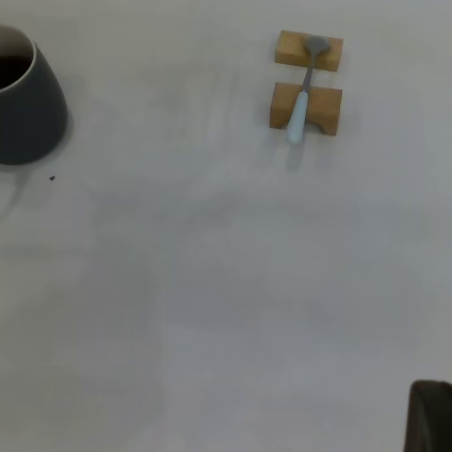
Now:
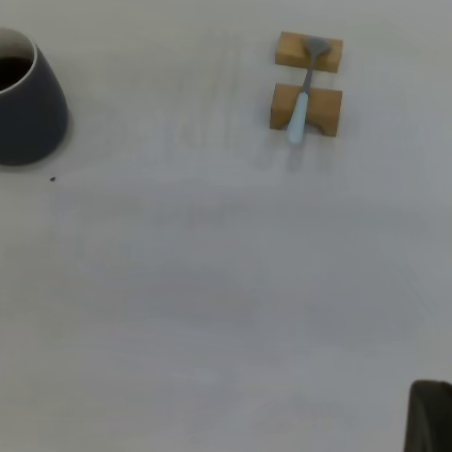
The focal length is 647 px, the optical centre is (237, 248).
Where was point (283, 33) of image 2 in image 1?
[282, 32]
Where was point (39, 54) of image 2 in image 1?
[39, 54]
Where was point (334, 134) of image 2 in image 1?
[334, 133]
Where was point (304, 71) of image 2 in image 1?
[304, 70]
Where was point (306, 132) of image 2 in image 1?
[306, 131]
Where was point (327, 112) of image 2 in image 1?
[327, 111]
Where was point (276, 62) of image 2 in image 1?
[276, 61]
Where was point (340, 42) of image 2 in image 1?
[340, 40]
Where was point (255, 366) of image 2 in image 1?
[254, 365]
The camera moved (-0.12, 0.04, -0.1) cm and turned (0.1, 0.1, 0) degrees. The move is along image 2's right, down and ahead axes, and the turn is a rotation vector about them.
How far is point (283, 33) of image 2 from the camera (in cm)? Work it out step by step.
Same point in image 1: (282, 32)
Lens distortion: small
With the camera's turn undone = (282, 32) rotated by (-0.1, -0.1, 0) degrees = (281, 33)
Parallax in x = 281 - 283 = -2 px, too small to triangulate
Estimated depth ≈ 62.5 cm
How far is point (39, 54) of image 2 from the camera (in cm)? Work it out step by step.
Same point in image 1: (39, 54)
Lens distortion: small
With the camera's turn undone = (39, 54) rotated by (-0.1, -0.1, 0) degrees = (38, 55)
Parallax in x = 38 - 39 = -1 px, too small to triangulate
Estimated depth ≈ 52.4 cm
